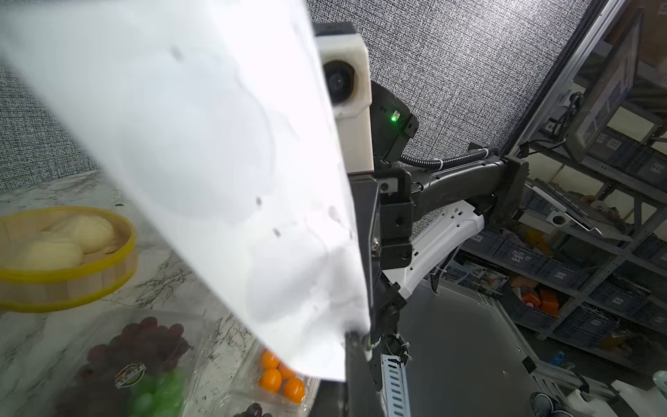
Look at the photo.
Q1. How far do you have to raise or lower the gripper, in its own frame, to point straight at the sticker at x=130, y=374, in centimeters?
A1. Down by 16.5 cm

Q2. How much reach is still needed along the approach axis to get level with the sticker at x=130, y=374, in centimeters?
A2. 8.4 cm

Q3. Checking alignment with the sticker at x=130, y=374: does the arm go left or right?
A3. Left

